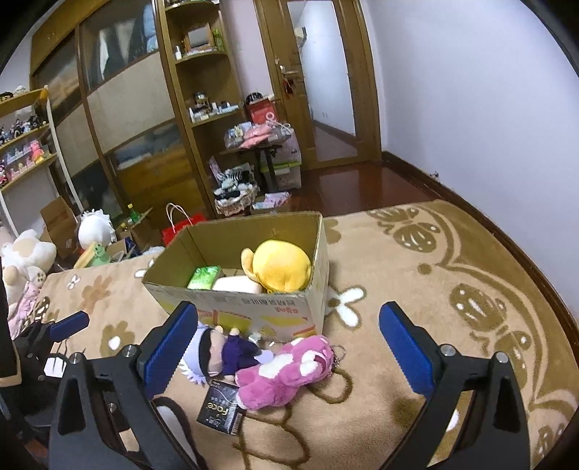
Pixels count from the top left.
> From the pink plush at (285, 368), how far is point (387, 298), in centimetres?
17.7
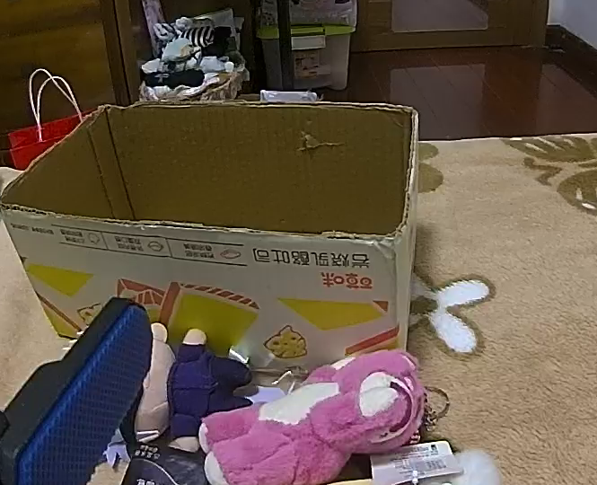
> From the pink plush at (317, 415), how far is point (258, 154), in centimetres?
21.7
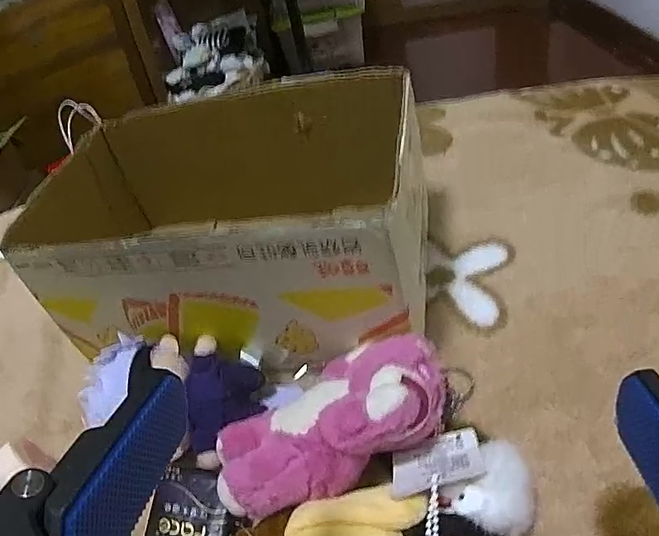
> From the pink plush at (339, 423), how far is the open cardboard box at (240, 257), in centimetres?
8.5
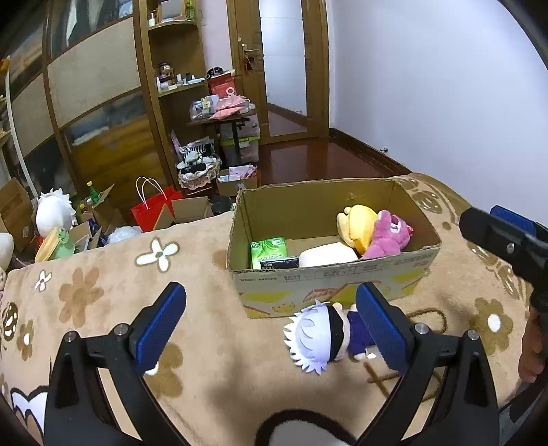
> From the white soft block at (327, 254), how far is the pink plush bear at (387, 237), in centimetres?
8.1
